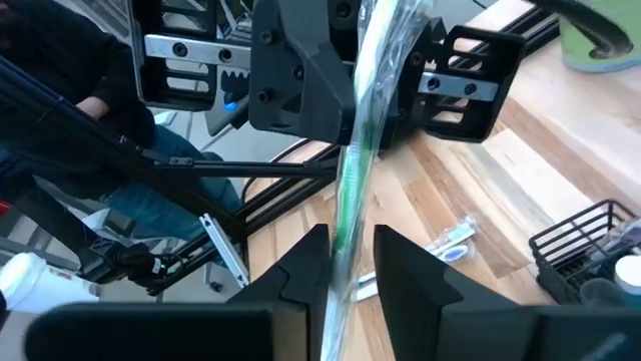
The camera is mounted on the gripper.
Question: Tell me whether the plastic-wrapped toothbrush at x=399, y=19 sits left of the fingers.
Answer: No

